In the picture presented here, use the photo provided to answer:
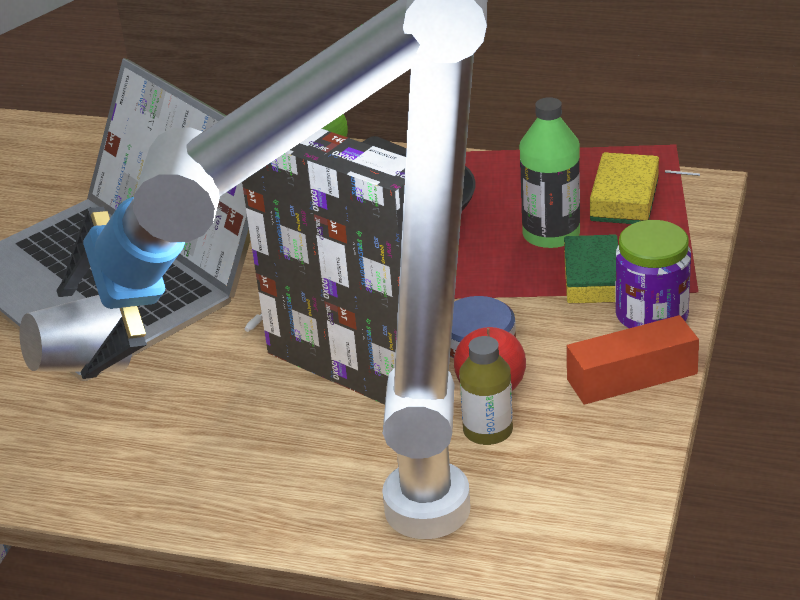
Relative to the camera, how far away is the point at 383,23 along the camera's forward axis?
129.8cm

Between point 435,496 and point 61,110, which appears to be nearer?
point 435,496

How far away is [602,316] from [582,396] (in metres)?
0.154

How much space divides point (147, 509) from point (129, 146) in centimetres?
57.1

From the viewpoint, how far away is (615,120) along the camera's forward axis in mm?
3779

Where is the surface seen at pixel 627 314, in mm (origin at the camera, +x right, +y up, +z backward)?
(251, -16, -1840)

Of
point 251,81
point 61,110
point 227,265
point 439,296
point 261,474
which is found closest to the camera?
point 439,296

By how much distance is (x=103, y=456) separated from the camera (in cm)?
174.7

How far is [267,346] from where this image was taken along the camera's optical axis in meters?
1.861

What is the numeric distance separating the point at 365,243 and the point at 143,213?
1.294ft

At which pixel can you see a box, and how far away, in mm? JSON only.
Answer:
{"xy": [330, 258], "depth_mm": 1707}

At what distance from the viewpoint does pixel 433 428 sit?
1534 millimetres

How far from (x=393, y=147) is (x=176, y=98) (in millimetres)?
322

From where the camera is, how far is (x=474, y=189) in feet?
6.687

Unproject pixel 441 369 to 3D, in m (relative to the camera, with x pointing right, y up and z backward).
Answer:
(0.038, -0.063, -1.516)

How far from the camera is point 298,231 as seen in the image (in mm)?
1717

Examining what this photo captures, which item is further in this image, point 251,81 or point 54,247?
point 251,81

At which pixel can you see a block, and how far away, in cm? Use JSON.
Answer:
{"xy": [632, 359], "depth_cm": 174.4}

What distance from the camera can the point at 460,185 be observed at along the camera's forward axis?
1403mm
